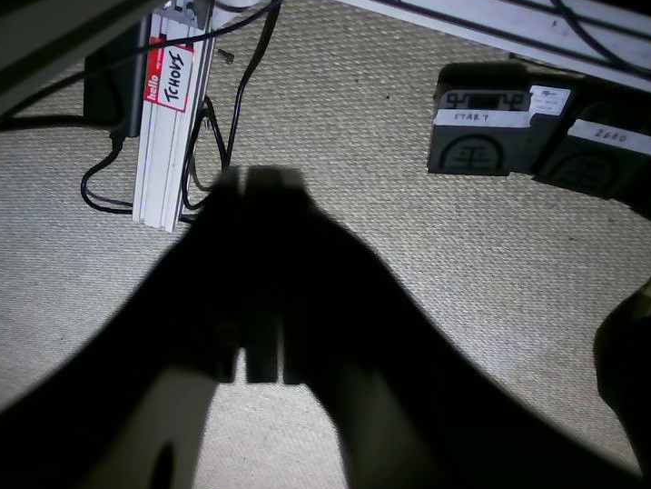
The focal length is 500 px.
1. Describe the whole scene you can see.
My dark gripper reaches over a greyish-beige carpet. At the upper left there is a silver metal bar with a name sticker and black cables around it, and at the upper right there are black boxy items with white labels beside another metal bar. A dark object is partly visible at the right edge.
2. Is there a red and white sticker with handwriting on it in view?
Yes, a red and white sticker with handwriting is stuck to a metal bar.
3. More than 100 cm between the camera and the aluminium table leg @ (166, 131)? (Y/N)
N
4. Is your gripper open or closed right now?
My gripper looks closed, with its fingers together at the tip.
